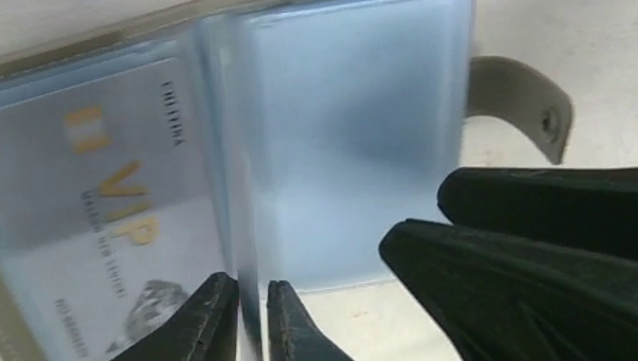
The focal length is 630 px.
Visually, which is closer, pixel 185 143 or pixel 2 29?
pixel 2 29

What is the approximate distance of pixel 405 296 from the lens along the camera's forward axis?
25.8 centimetres

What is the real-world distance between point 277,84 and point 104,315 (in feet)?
0.279

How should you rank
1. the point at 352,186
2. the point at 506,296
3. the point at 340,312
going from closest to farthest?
the point at 506,296, the point at 352,186, the point at 340,312

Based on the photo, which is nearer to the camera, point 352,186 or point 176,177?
point 176,177

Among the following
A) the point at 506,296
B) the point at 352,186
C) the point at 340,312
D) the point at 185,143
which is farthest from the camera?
the point at 340,312

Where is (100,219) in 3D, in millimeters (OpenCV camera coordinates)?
(-58, 10, 160)

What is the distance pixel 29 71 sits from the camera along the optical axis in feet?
0.444

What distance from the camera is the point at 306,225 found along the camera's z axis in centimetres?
19.2

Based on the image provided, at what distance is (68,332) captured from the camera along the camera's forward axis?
178mm

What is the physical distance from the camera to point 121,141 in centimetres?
15.2

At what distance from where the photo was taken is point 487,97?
0.212 metres

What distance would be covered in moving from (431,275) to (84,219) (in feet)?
0.291

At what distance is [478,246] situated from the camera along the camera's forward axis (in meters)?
0.134

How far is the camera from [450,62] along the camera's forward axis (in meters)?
0.179

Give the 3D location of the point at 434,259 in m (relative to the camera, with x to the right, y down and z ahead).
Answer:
(0.026, 0.018, 0.142)

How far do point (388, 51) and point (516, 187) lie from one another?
0.049 meters

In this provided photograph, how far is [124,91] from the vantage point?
14.6 cm

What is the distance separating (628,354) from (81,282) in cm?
13.5

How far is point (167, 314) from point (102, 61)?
0.276ft

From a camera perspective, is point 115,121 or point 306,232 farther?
point 306,232

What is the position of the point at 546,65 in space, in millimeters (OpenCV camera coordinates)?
(80, -40, 229)
